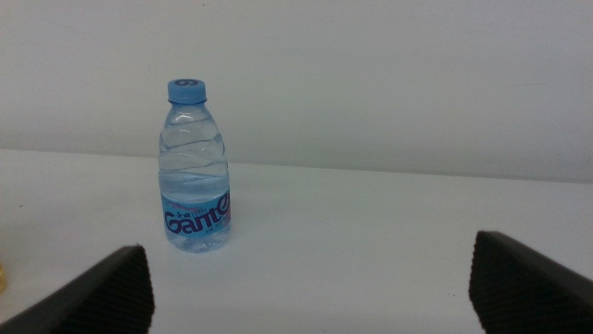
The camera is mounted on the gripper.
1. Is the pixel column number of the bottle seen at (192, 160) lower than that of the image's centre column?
yes
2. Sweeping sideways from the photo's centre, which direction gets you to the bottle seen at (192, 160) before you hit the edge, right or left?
left
